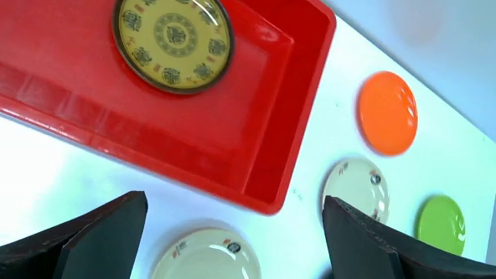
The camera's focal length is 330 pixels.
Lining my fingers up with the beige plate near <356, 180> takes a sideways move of 19 centimetres right.
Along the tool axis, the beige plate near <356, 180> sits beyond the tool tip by 25 centimetres.
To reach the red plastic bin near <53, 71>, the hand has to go left.
